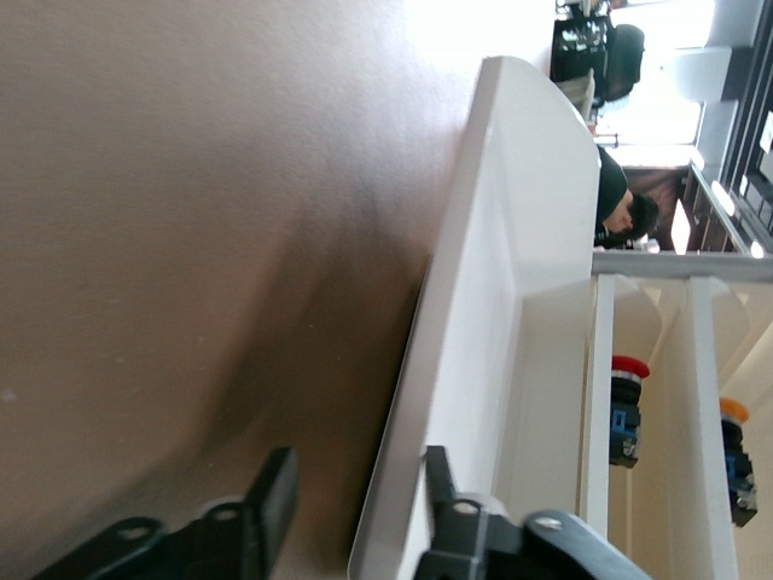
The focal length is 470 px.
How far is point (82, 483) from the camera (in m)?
0.134
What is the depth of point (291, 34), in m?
0.205
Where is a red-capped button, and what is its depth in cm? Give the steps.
Pixel: (628, 399)
Endpoints: (627, 468), (631, 357)
Size in pixels = √((631 - 627)² + (468 - 357)²) = 111 px
Actual size ≈ 8.1 cm
Depth = focal length · actual size / size in pixels = 470 · 8.1 / 111 = 34.3 cm
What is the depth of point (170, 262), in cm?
15.6
